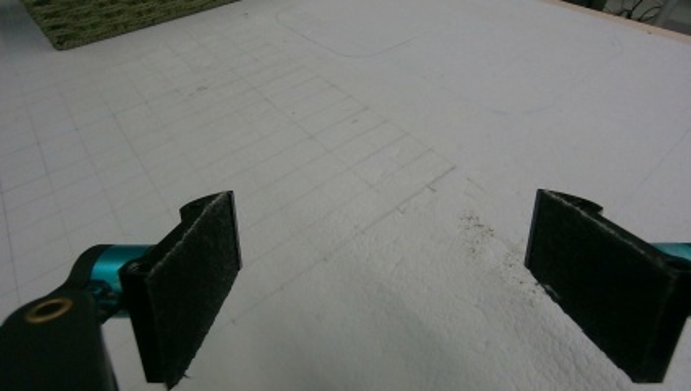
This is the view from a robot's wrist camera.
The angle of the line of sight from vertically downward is 42°.
